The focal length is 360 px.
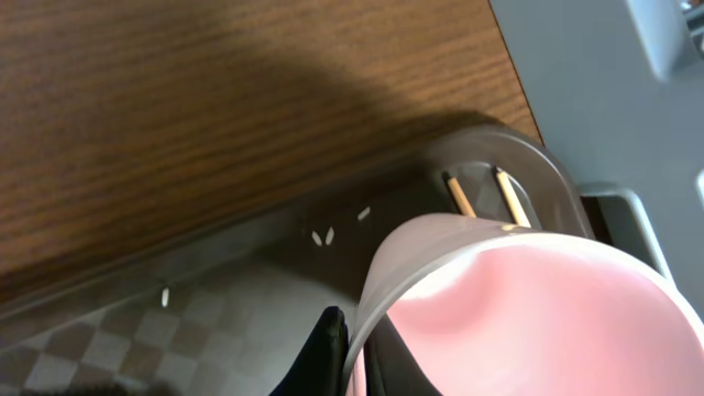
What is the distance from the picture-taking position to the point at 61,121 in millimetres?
131

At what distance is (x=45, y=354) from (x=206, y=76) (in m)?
0.115

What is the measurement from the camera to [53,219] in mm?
128

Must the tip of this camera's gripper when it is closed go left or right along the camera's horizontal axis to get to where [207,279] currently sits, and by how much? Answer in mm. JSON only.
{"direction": "left", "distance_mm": 55}

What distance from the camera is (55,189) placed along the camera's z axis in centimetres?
12.9

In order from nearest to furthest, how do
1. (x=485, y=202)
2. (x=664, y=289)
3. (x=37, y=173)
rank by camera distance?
(x=664, y=289) < (x=37, y=173) < (x=485, y=202)

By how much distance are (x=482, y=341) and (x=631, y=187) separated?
0.307 feet

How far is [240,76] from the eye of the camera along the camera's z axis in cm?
14.9

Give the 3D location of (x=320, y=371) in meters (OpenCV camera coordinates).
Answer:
(-0.006, 0.030, 0.062)

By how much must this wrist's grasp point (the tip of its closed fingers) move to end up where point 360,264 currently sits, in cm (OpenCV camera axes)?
(0.3, -0.6, 5.5)

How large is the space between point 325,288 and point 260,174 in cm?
5.4

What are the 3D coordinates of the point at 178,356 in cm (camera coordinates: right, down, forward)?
(-6.5, 5.9, 13.1)

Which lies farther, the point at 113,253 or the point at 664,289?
the point at 113,253

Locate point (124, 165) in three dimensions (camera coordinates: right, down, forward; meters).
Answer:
(-0.088, -0.013, 0.135)

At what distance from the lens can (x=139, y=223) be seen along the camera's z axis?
13.4cm

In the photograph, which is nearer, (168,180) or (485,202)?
(168,180)

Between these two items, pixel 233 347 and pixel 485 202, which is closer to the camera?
pixel 233 347

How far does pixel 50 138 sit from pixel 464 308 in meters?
0.168

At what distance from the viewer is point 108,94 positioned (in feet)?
0.446

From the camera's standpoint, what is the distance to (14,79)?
0.129 metres

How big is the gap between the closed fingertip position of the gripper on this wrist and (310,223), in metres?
0.059

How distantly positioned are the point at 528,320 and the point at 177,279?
0.411ft

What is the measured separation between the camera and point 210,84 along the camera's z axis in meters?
0.146

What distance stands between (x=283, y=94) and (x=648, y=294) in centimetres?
13.8

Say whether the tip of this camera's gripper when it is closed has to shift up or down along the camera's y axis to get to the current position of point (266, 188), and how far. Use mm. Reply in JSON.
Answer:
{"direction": "up", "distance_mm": 38}

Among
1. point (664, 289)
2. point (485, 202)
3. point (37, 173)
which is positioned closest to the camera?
point (664, 289)

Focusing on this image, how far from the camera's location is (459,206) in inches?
6.44
